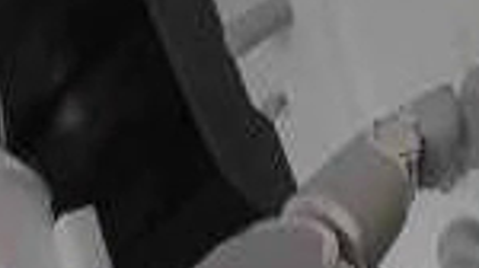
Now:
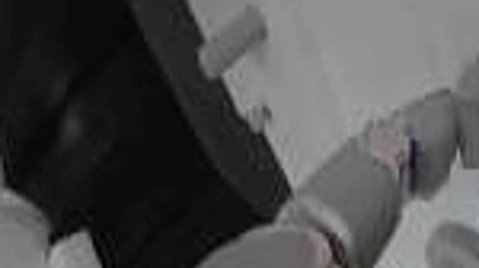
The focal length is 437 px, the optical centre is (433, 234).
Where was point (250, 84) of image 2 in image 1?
[269, 70]
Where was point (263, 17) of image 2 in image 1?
[290, 2]
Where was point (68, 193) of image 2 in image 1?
[70, 166]
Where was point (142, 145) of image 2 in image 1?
[143, 131]
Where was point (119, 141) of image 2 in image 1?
[121, 126]
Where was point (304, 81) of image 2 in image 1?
[327, 67]
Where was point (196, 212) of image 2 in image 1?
[193, 204]
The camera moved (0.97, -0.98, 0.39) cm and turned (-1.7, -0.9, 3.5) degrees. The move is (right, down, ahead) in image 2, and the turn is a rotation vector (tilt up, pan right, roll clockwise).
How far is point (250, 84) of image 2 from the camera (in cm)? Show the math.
Same point in image 1: (269, 70)
Lens distortion: too large to triangulate
Depth by eye: about 27.0 cm
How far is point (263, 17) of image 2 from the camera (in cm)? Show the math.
Same point in image 1: (290, 2)
Lens distortion: too large to triangulate
Depth by eye: about 20.4 cm
